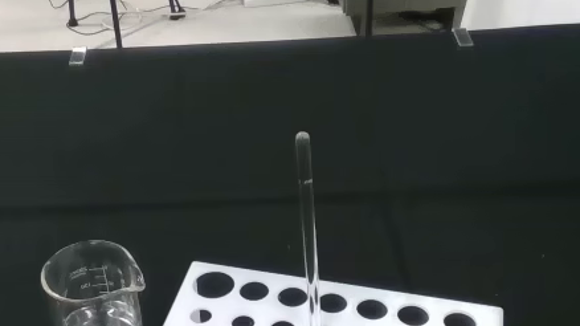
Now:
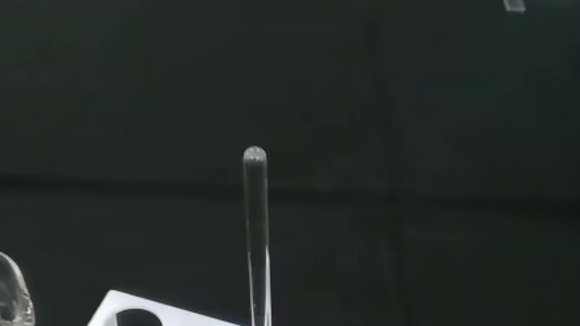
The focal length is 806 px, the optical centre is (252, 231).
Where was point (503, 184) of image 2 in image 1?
[468, 176]
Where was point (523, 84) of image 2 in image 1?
[477, 101]
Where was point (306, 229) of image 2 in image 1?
[321, 222]
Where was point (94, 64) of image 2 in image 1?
[136, 116]
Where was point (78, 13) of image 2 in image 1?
[116, 79]
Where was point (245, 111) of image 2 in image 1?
[261, 141]
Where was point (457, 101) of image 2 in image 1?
[426, 119]
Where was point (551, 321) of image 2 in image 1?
[512, 268]
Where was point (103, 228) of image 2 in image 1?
[166, 235]
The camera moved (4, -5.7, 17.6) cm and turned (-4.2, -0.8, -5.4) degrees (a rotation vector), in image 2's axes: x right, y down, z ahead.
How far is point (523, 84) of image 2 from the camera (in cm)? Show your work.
Same point in image 1: (477, 101)
Lens distortion: small
Without the rotation = (477, 101) rotated by (4.2, 0.8, 5.4) degrees = (507, 62)
Parallax in y = 62 − 84 = -22 px
Pixels from centre = 62 − 231 = -169 px
Depth = (focal length × move down − pixels from centre × move ahead) ÷ parallax = (806 × (-5.7) − (-169) × 17.6) ÷ (-22) = (-4594.2 − (-2974.4)) ÷ (-22) = -1619.8 ÷ (-22) = 73.6 cm
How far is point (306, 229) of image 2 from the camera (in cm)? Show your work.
Same point in image 1: (321, 222)
Lens distortion: small
Without the rotation = (321, 222) rotated by (4.2, 0.8, 5.4) degrees = (336, 170)
Parallax in y = 170 − 229 = -59 px
Pixels from centre = 170 − 231 = -61 px
Depth = (focal length × move down − pixels from centre × move ahead) ÷ parallax = (806 × (-5.7) − (-61) × 17.6) ÷ (-59) = (-4594.2 − (-1073.6)) ÷ (-59) = -3520.6 ÷ (-59) = 59.7 cm
